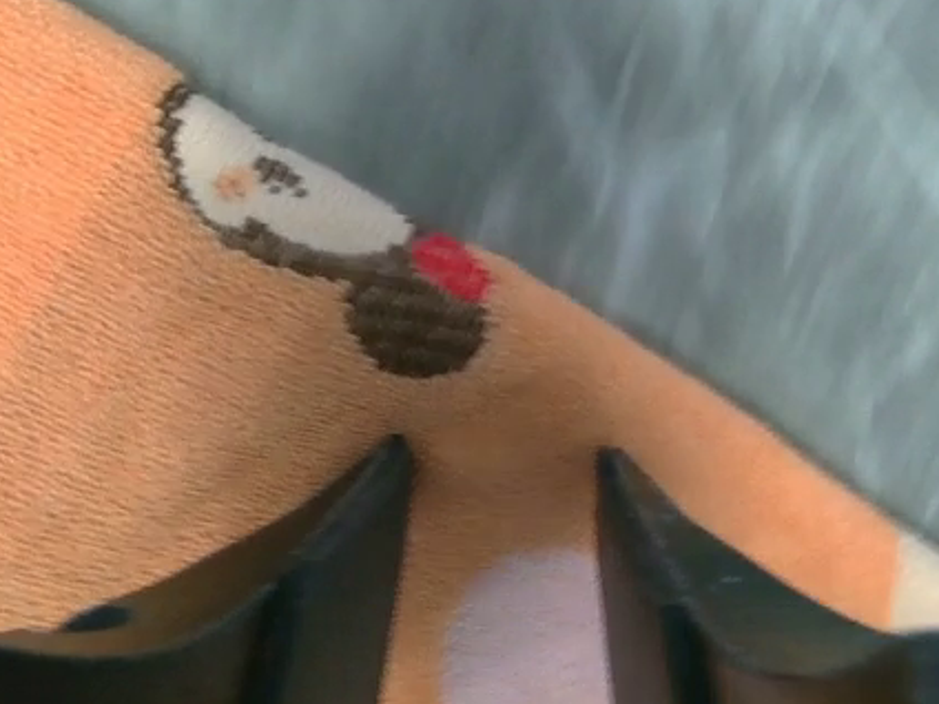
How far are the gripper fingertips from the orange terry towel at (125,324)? 2.5 inches
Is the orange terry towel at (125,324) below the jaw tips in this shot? no
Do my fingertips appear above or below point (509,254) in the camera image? below
